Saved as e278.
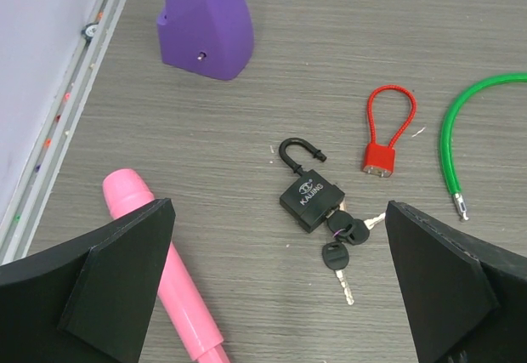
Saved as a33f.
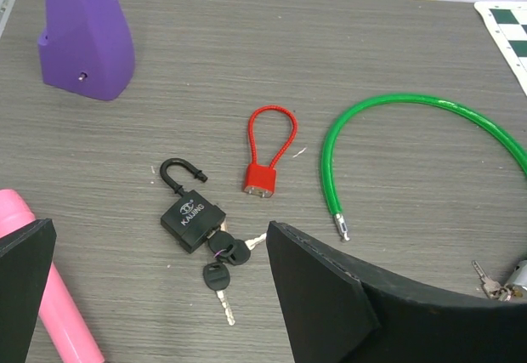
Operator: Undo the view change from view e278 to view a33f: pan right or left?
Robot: Left
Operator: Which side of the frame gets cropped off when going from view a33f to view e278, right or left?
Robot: Right
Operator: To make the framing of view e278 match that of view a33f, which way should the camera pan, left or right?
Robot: Right
